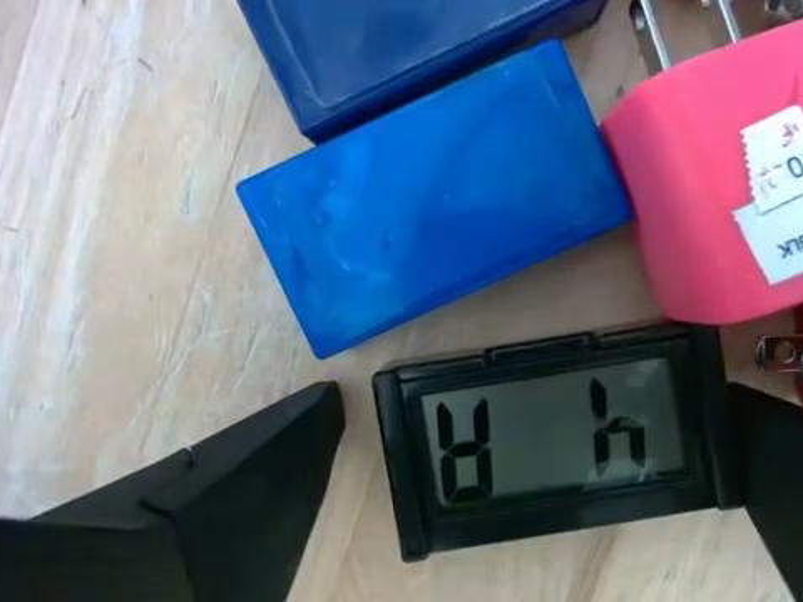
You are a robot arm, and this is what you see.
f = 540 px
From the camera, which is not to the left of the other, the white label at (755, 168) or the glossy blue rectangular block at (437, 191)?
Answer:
The white label.
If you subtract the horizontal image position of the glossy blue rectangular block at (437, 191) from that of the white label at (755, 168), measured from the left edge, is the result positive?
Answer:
Yes.
